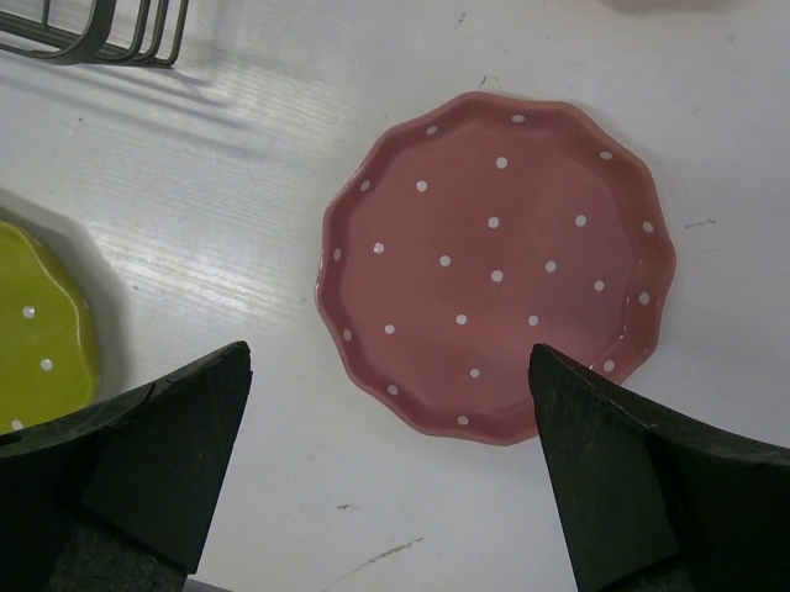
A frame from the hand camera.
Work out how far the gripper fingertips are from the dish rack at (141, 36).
about 24.4cm
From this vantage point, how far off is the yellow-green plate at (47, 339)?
about 29.9cm
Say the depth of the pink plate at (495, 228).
about 27.7cm
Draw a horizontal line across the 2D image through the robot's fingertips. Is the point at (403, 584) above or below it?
below
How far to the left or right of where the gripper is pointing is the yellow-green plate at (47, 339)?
21.8cm to the left
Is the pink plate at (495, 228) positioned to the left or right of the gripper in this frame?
right
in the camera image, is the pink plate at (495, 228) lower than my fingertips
no
